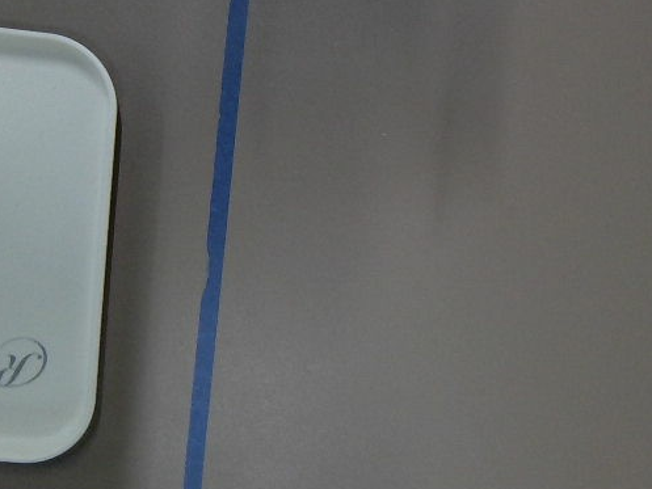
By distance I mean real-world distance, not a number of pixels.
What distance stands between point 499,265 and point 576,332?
0.06 meters

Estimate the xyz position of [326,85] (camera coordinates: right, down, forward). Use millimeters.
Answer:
(0, -86, 325)

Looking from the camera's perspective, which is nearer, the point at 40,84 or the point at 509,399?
the point at 40,84

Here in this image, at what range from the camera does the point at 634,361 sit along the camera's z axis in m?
0.36

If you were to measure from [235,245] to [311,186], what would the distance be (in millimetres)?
53

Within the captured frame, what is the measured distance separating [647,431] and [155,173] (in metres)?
0.32

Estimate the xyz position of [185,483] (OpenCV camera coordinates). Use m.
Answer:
(-0.078, 0.133, 0.340)

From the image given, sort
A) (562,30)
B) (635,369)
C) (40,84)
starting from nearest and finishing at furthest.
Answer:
(40,84) < (562,30) < (635,369)

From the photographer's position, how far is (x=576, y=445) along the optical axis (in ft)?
1.18

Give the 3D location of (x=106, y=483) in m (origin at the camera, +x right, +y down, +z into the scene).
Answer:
(-0.121, 0.132, 0.336)

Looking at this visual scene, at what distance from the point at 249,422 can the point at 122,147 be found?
16.6 cm

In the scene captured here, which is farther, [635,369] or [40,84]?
[635,369]

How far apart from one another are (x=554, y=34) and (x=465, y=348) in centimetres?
18.2

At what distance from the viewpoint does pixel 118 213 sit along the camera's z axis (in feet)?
1.06

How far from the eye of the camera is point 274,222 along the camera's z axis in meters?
0.33

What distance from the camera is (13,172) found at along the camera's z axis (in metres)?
0.31

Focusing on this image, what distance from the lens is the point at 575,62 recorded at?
13.19 inches

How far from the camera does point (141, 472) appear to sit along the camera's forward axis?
0.34 meters

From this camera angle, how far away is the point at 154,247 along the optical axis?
326 mm

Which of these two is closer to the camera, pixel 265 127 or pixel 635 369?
pixel 265 127

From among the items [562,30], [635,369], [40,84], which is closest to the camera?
[40,84]

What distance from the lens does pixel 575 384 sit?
1.165 ft

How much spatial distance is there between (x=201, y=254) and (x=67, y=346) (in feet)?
0.28
